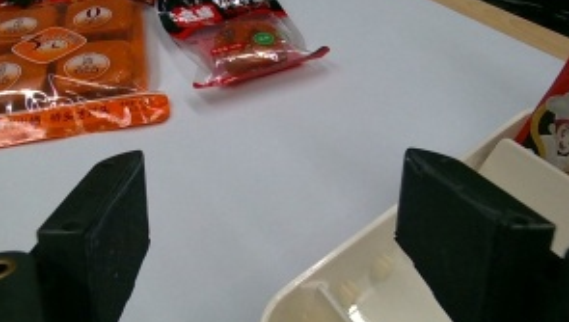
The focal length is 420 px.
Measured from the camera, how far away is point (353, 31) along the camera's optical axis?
39.7 centimetres

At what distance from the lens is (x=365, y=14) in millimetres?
418

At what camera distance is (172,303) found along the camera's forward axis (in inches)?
8.71

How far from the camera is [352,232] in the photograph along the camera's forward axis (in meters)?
0.257

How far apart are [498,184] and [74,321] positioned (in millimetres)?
225

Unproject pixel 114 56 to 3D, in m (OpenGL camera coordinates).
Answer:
(-0.141, 0.087, -0.333)

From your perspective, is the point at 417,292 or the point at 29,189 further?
the point at 29,189

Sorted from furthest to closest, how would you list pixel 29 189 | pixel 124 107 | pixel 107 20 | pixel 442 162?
pixel 107 20, pixel 124 107, pixel 29 189, pixel 442 162

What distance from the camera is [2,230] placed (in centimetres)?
24.3

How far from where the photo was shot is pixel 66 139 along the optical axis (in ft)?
0.963

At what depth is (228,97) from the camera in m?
0.331

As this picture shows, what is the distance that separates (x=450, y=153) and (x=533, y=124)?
6.4 centimetres

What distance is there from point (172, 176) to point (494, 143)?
7.61 inches

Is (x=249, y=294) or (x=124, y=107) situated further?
(x=124, y=107)

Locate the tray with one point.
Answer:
[330, 288]

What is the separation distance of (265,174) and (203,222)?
5.4 cm

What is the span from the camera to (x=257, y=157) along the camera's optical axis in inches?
11.46

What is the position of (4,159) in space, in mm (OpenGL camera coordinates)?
(-200, 1, -279)
